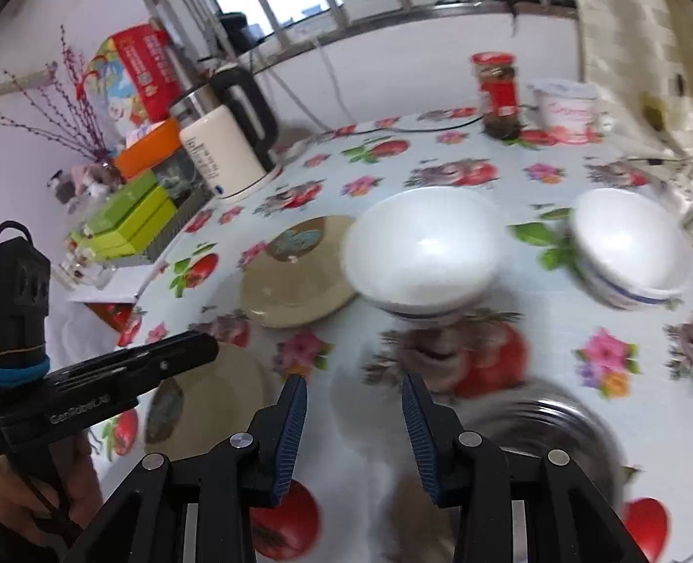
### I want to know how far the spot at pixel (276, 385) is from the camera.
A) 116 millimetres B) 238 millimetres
B

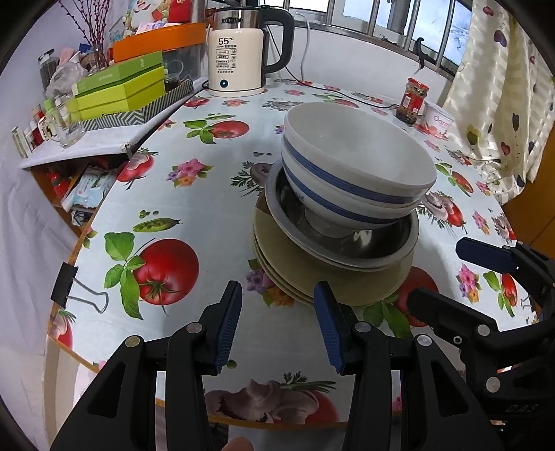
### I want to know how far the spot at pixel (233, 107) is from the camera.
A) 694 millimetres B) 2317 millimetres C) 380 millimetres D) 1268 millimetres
C

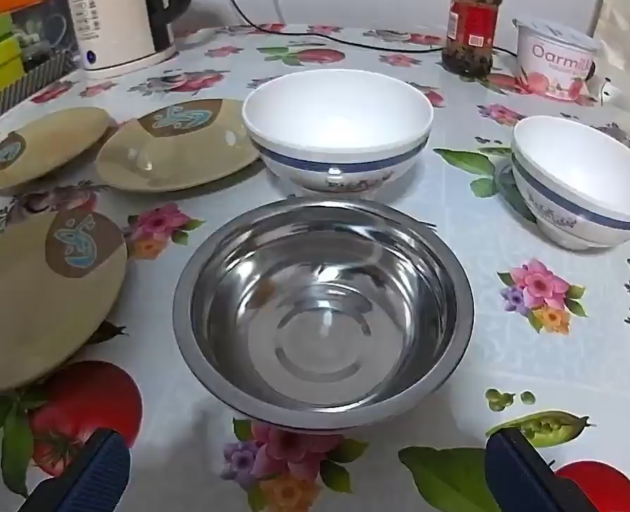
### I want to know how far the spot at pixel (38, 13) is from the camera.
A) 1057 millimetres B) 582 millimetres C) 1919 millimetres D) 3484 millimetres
B

